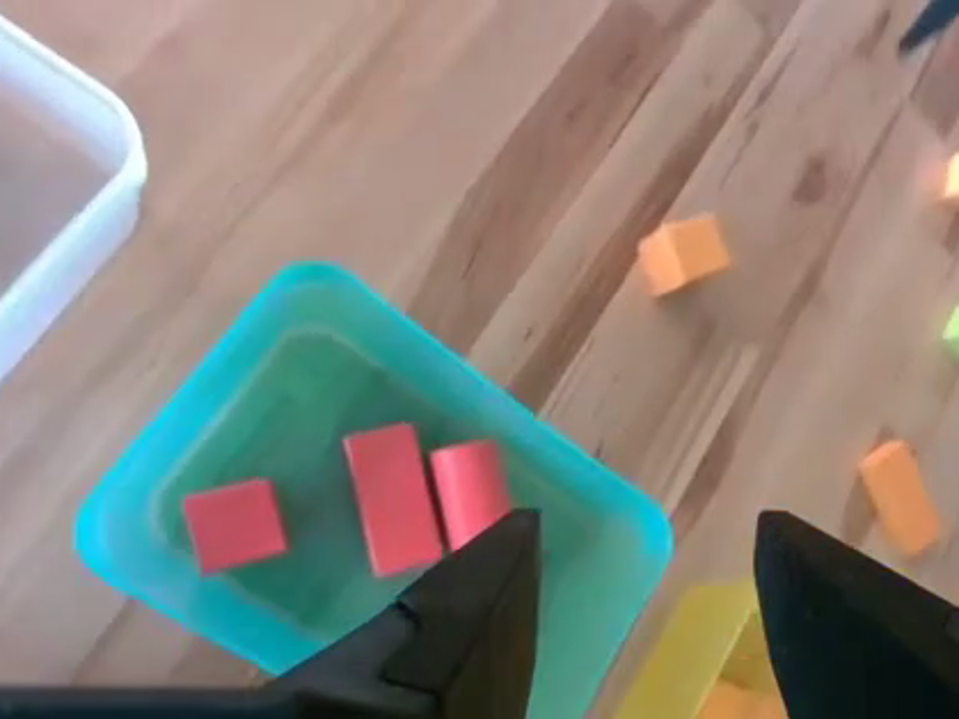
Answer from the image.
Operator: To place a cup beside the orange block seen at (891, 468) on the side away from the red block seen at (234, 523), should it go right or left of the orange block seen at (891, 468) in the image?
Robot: Right.
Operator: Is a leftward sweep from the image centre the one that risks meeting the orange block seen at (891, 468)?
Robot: No.
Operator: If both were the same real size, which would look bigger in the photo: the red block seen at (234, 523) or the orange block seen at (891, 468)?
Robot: The red block.
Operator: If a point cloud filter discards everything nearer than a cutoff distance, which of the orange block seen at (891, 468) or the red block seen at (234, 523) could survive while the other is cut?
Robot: The orange block.
